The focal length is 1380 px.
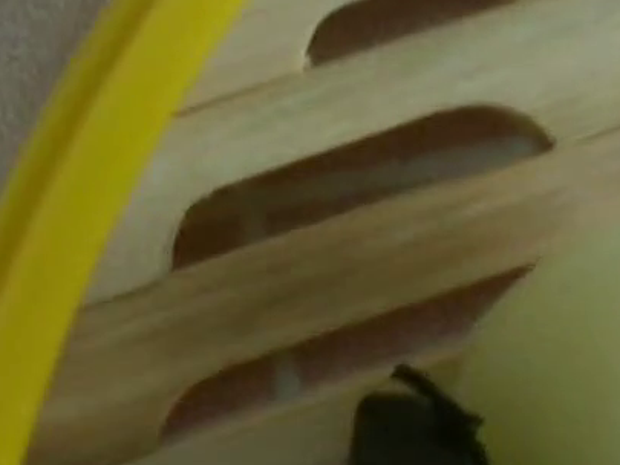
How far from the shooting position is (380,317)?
0.436 ft

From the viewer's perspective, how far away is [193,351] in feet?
0.42

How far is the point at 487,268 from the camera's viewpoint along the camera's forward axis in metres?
0.14

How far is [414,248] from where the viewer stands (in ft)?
0.44

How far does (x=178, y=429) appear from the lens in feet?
0.42

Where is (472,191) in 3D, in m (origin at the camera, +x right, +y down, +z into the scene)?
(0.015, -0.004, 0.135)

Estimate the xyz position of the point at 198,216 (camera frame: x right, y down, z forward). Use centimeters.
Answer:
(-1.0, -0.1, 13.1)

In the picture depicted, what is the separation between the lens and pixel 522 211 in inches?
5.33

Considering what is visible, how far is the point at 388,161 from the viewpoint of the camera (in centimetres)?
13.4

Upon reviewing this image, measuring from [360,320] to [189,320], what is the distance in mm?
16

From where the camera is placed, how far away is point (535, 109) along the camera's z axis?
0.441 ft

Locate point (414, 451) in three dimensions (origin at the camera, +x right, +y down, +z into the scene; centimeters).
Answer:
(0.8, 1.6, 10.8)

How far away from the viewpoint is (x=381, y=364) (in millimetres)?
133

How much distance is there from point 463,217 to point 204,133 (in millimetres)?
26
